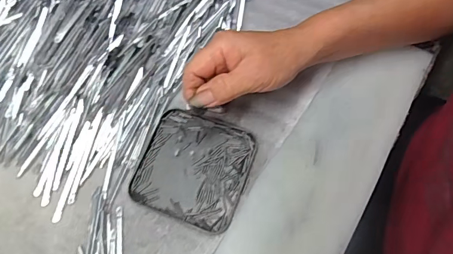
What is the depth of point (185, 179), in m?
0.37
